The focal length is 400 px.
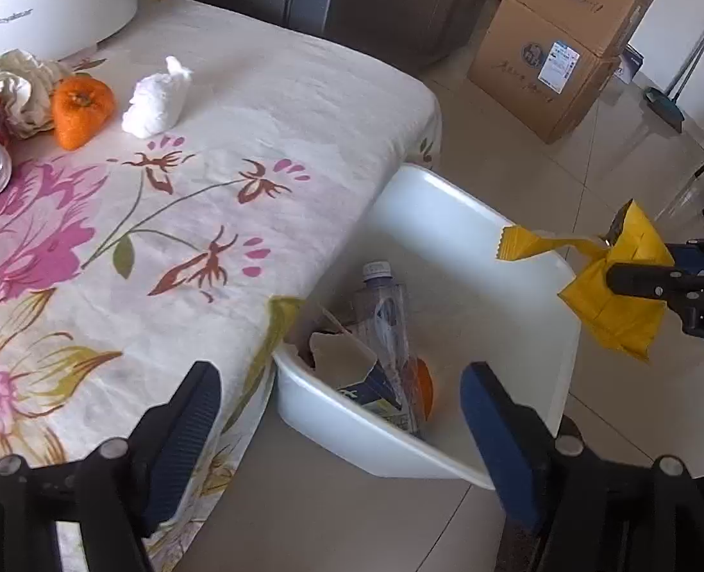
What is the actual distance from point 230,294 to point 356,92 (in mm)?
212

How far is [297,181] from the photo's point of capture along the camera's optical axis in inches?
9.24

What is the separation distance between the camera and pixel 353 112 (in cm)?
28.5

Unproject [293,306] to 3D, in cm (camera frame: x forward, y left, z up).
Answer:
(19.7, 3.0, -1.1)

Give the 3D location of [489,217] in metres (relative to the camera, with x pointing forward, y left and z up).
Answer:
(0.337, -0.124, 0.061)

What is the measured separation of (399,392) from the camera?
0.42 m

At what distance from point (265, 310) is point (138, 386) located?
71 millimetres

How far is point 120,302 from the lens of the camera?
0.17 meters

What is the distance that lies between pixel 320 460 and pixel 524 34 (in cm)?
105.1

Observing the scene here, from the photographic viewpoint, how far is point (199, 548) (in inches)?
13.94

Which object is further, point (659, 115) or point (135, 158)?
point (659, 115)

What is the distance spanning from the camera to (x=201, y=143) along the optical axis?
0.773 feet

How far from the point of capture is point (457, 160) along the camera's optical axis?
0.78m

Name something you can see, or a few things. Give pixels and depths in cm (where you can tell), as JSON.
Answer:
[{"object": "plastic bottle", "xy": [383, 306], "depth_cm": 43.8}, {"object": "white bin", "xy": [460, 223], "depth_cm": 35.8}, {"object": "white tissue wad", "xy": [158, 98], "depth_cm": 20.9}, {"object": "blue-and-white carton", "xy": [357, 370]}]

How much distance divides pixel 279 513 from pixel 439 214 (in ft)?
1.23

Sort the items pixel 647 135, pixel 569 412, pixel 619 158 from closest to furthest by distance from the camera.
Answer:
pixel 569 412 → pixel 619 158 → pixel 647 135

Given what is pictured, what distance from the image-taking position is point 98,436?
0.451 feet

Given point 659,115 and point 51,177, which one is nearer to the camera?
point 51,177
